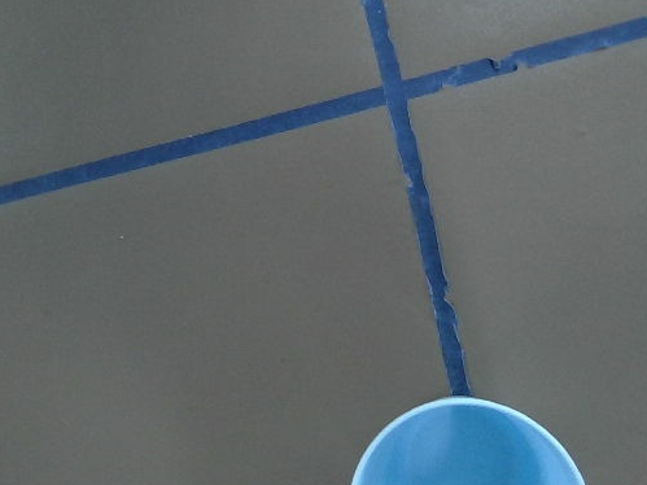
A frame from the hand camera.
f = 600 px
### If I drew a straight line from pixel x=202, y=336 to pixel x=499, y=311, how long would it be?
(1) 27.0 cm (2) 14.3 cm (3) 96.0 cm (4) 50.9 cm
2

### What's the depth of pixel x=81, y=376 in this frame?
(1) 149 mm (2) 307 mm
2

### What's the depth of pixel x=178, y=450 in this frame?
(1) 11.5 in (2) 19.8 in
1

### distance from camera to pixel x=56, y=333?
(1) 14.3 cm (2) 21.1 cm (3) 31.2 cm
3

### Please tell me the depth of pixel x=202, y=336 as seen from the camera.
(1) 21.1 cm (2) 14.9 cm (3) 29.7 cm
3

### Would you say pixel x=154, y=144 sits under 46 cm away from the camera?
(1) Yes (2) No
1

